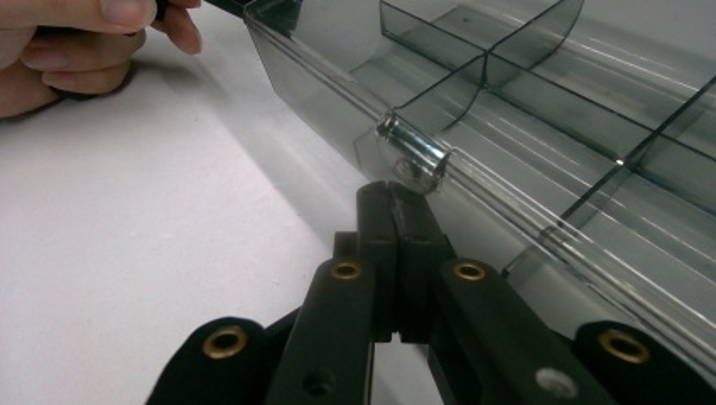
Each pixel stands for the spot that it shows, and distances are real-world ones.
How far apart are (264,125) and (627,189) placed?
14.0 centimetres

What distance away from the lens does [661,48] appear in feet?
0.461

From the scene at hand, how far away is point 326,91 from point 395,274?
0.058 meters

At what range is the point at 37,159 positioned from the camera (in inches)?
6.88

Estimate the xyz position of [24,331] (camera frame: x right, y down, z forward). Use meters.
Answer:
(-0.114, 0.044, 0.125)

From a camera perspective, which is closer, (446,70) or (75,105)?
(446,70)

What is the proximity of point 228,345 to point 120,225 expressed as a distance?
112mm

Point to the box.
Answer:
(547, 108)

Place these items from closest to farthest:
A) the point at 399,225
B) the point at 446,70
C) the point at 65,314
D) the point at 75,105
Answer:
the point at 399,225
the point at 65,314
the point at 446,70
the point at 75,105

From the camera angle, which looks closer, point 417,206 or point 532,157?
point 417,206

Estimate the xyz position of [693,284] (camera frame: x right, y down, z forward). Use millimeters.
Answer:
(92, 23, 100)

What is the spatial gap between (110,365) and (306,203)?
0.080 meters

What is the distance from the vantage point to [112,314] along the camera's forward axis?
123 mm

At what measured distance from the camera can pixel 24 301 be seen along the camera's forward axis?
13.2 centimetres

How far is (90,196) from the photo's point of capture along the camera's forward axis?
0.512 feet

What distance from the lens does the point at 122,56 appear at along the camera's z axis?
185mm

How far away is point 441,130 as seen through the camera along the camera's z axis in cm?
14.4

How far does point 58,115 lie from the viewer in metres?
0.193

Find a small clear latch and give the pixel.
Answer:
[414,152]
